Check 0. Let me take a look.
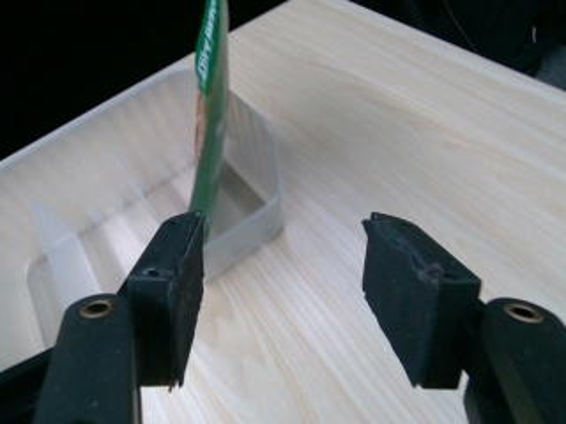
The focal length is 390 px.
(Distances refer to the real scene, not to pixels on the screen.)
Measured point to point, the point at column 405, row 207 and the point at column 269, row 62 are 25.2 centimetres apart.
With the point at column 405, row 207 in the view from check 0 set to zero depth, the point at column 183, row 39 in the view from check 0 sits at 63.1 centimetres.
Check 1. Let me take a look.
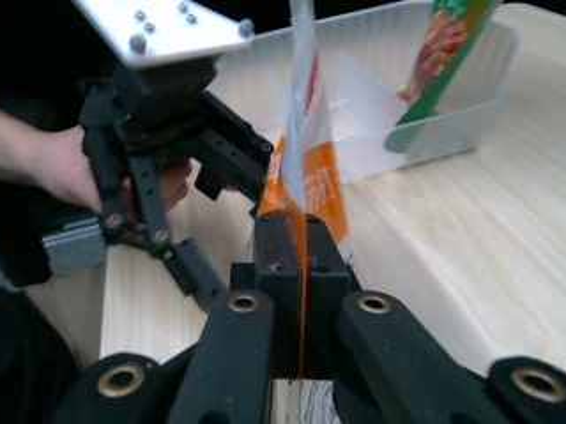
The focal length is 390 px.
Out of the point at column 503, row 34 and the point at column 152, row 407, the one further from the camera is the point at column 503, row 34.
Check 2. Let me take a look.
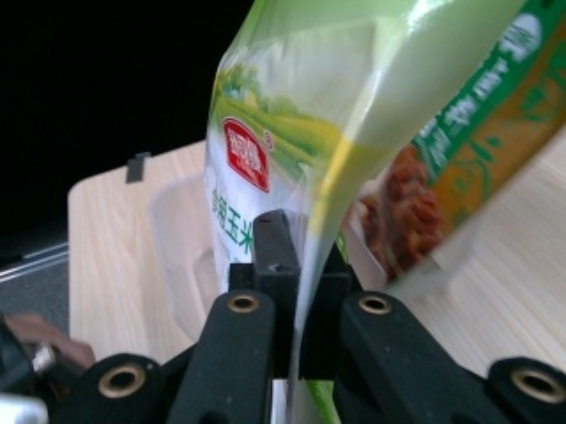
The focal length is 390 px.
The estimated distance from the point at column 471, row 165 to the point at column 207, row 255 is 24.0 centimetres.
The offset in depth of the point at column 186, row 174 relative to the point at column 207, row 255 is 8.9 centimetres.
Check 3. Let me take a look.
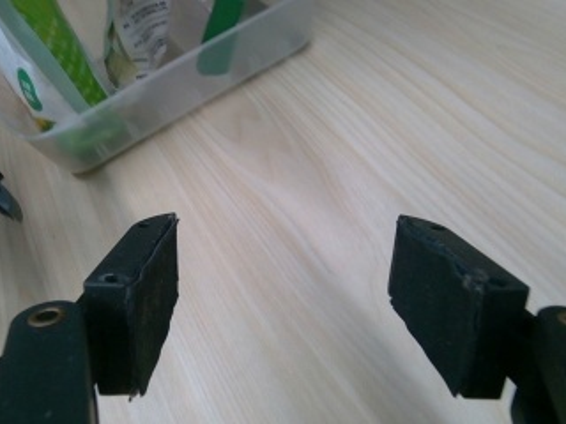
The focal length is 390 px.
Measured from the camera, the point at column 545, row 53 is 26.7 centimetres away.
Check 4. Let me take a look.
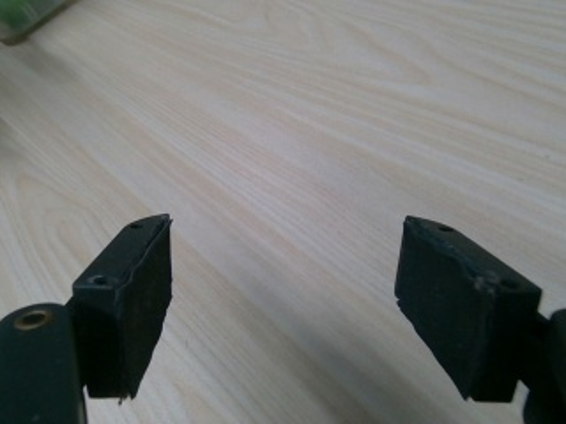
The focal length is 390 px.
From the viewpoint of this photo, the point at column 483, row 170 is 15.7 centimetres away.
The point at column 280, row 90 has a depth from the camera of 20.2 centimetres.
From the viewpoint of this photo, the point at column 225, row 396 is 12.9 centimetres away.
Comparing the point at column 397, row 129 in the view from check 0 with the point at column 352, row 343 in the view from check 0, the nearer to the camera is the point at column 352, row 343 in the view from check 0.
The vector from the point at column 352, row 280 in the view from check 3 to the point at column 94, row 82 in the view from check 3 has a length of 19.2 centimetres.
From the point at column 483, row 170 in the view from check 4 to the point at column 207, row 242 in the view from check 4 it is 11.4 centimetres.
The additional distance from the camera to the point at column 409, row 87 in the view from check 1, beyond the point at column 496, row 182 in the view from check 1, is 5.0 centimetres.
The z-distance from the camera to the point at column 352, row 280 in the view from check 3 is 20.4 centimetres.
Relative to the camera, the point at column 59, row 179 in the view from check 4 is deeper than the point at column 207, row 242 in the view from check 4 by 3.8 centimetres.
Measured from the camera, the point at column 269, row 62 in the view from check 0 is 45.6 centimetres away.
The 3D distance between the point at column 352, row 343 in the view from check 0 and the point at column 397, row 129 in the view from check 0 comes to 20.2 centimetres.
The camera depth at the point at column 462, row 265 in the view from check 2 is 35.6 centimetres.
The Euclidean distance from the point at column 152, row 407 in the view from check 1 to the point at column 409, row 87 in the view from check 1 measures 37.7 centimetres.
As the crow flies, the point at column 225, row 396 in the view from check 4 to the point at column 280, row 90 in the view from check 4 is 14.7 centimetres.
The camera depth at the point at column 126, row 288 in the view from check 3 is 6.4 centimetres.
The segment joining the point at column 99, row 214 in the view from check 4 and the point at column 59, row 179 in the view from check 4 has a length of 4.2 centimetres.
